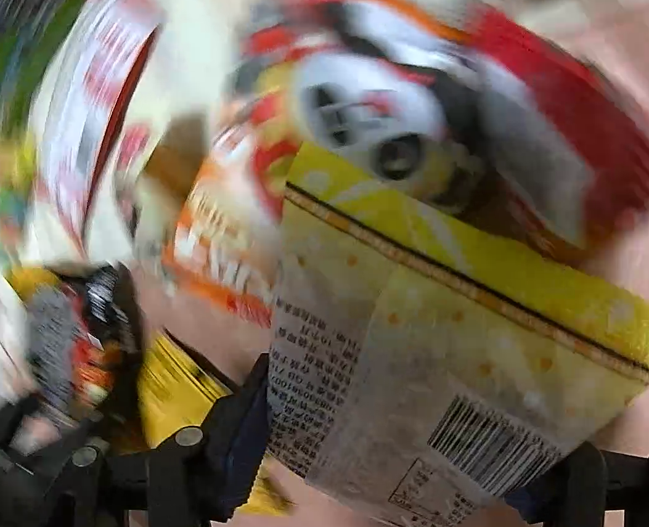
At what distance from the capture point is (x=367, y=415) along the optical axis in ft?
0.242

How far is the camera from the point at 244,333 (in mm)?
158

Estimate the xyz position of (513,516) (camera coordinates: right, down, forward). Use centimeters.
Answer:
(7.7, 11.0, 12.3)

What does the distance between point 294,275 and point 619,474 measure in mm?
82

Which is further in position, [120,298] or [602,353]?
[120,298]

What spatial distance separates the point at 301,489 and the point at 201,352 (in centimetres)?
9.1

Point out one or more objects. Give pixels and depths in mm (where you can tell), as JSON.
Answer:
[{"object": "panda packet", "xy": [365, 110]}, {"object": "noodle packet", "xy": [69, 338]}, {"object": "red bag", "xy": [575, 141]}, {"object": "barcode", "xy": [491, 445], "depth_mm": 61}]

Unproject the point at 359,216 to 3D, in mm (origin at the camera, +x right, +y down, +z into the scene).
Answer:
(6, -8, 62)

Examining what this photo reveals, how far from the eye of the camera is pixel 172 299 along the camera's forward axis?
0.174 metres

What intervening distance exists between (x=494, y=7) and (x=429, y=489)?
0.125 metres

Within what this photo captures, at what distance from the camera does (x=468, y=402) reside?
6.1cm

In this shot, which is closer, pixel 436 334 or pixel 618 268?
pixel 436 334

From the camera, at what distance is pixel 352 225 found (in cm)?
6.2

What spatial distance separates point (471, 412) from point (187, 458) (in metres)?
0.059

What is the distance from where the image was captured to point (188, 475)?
0.221ft

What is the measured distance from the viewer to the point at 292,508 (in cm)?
18.7

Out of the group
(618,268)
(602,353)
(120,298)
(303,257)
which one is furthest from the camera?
(120,298)

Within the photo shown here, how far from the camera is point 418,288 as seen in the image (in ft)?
0.194
